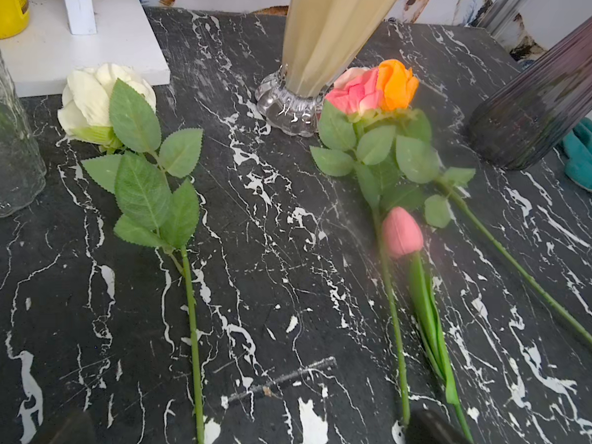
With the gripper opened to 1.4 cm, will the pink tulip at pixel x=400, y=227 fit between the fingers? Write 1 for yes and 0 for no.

0

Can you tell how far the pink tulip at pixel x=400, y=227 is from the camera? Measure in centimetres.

Maybe 31.3 cm.

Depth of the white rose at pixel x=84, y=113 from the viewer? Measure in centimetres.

28.5 cm or so.

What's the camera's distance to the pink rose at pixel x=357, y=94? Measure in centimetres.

That's 38.1 cm.

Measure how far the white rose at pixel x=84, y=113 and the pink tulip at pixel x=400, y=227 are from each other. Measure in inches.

Just about 11.7 in.

